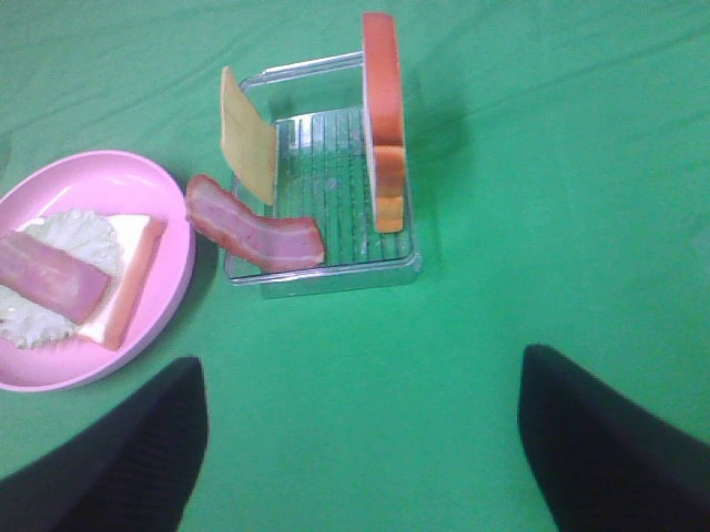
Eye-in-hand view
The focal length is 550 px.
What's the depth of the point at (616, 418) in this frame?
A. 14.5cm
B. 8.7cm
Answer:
B.
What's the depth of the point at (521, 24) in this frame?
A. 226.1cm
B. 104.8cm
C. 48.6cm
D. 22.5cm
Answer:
C.
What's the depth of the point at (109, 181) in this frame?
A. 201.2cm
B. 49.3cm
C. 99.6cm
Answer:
B.
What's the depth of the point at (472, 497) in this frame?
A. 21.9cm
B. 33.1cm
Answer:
B.
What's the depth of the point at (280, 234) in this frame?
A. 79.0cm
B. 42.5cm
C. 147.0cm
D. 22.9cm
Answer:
B.
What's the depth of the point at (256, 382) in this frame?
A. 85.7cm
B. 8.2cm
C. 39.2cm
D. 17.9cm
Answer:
C.
